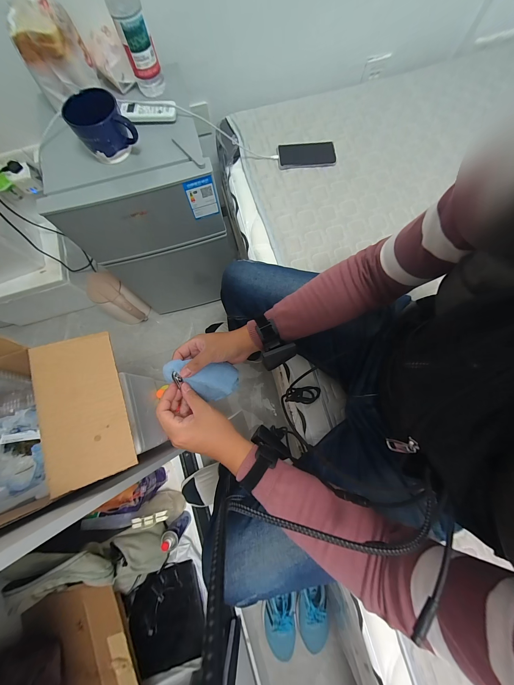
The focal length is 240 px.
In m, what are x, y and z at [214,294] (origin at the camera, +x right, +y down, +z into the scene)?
(-0.208, -0.237, 1.172)

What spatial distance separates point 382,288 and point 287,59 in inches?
33.41

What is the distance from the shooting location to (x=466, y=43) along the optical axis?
81.5 cm

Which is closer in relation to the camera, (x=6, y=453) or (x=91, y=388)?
(x=91, y=388)

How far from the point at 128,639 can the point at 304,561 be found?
2.001ft

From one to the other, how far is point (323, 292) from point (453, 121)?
0.800m

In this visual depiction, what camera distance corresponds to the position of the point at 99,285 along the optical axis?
0.930 meters

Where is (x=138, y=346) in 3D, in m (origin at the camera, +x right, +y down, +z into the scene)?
(-0.534, 0.016, 1.078)

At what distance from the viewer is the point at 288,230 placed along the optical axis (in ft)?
2.135

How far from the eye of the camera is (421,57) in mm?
840

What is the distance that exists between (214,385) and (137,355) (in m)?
0.782

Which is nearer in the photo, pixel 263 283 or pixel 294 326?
pixel 294 326

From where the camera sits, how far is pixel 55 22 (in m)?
0.469

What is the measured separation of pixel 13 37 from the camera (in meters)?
0.458

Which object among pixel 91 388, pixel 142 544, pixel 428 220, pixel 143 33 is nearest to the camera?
pixel 428 220

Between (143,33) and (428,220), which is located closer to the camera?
(428,220)

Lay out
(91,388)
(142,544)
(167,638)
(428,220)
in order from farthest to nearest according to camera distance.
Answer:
(167,638)
(142,544)
(91,388)
(428,220)

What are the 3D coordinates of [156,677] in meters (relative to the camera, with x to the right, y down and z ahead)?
(-0.288, 0.954, 0.683)

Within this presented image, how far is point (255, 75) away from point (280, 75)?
0.090m

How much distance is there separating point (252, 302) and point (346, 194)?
466 mm

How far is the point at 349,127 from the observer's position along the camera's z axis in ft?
2.387

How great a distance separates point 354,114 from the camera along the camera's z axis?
0.733m

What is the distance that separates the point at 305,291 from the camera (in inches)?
17.20
